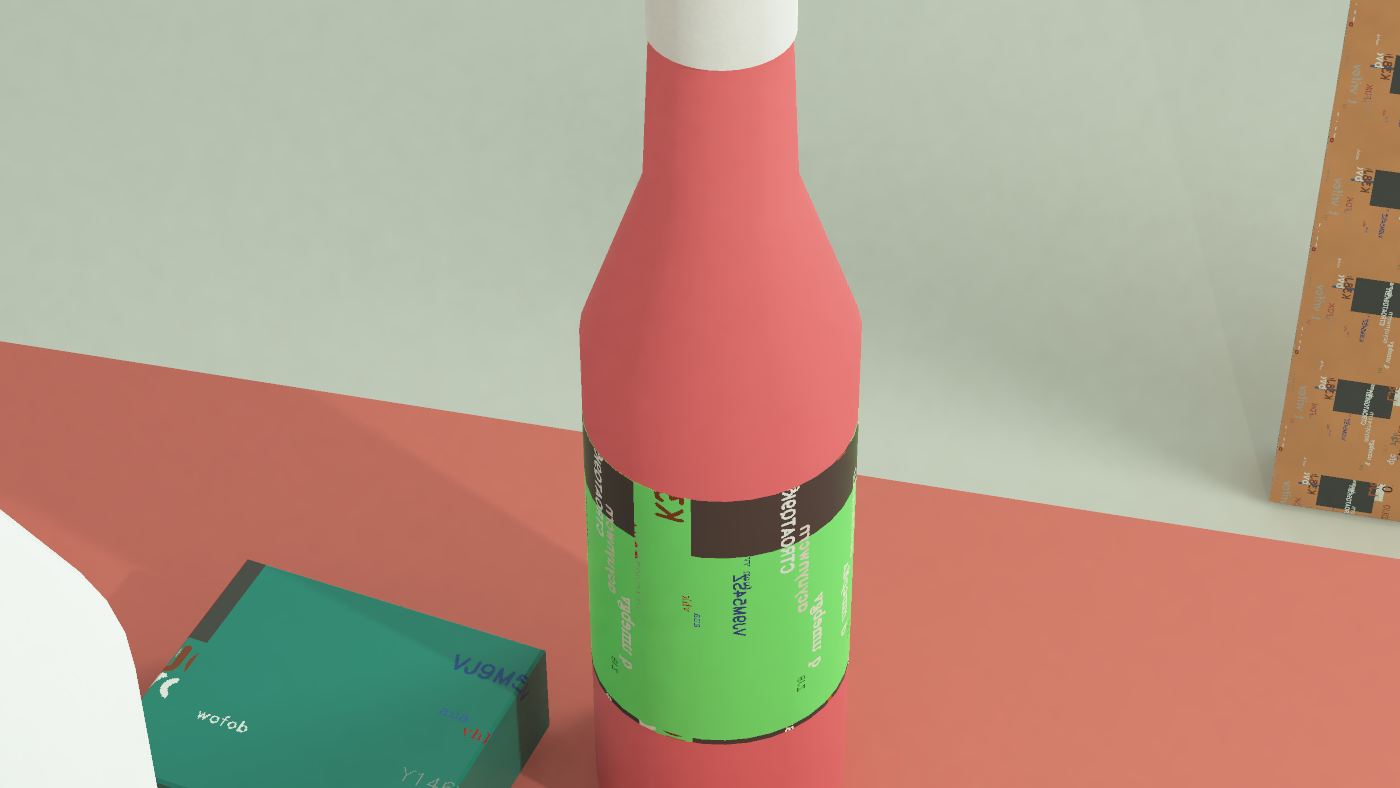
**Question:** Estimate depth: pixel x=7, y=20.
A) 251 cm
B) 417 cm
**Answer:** A

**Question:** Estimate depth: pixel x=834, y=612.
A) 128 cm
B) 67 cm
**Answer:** B

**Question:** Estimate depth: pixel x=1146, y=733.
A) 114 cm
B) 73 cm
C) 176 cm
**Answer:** B

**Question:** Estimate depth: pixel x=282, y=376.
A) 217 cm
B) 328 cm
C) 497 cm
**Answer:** A

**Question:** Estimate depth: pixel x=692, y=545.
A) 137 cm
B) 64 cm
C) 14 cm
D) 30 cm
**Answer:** B

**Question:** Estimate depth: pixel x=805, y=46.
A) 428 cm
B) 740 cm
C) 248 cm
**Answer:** C

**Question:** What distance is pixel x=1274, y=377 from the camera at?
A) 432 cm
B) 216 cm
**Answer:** B

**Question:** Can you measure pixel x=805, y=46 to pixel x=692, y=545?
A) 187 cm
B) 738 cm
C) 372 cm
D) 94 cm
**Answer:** A

